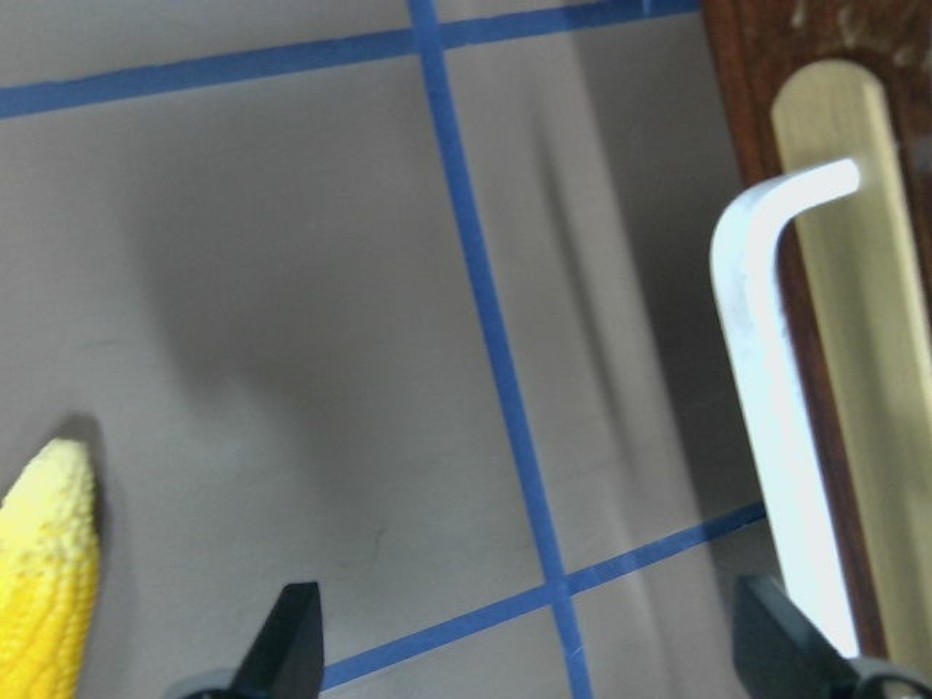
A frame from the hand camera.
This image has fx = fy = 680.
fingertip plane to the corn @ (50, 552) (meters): 0.050
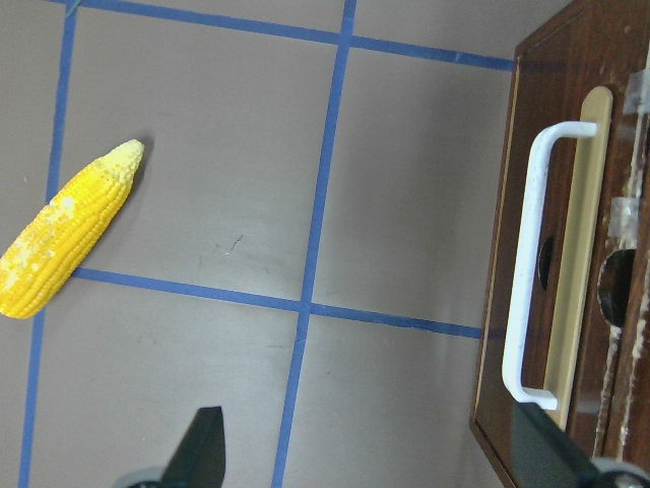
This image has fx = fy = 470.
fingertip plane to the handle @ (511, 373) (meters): 0.117
